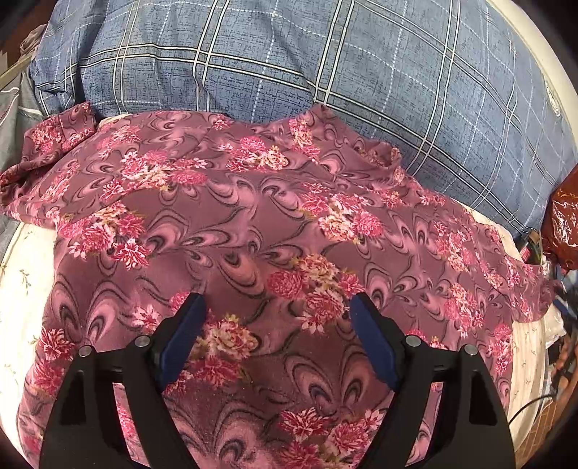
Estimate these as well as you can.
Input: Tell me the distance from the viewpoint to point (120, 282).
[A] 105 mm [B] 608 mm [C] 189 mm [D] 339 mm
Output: A
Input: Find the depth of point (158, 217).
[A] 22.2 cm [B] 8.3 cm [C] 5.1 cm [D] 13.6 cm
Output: D
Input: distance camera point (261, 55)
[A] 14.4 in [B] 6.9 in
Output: B
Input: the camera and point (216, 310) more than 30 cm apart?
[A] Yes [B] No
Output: B
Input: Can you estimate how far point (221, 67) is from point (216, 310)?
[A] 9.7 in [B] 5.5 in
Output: A
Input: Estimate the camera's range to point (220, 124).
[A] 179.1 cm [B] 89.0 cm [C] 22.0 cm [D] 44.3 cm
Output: C
